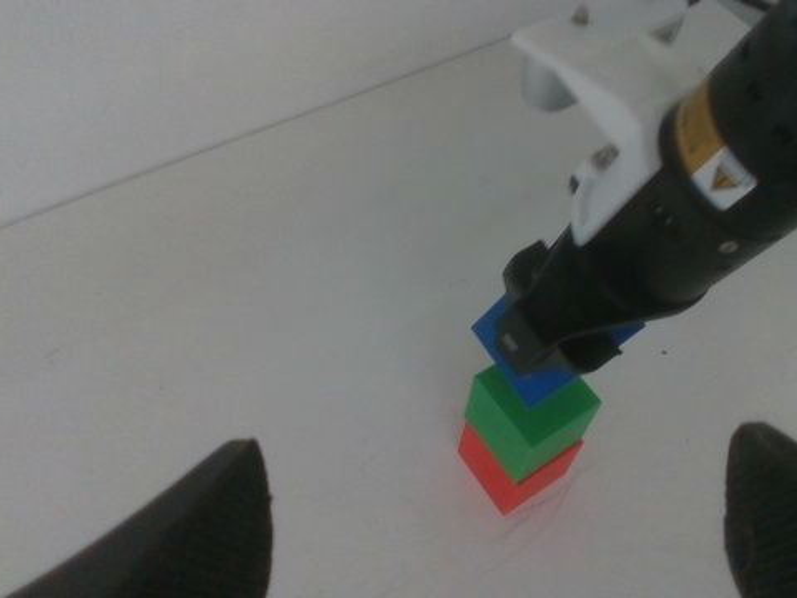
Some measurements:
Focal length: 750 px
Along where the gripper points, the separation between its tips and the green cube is 9.2 inches.
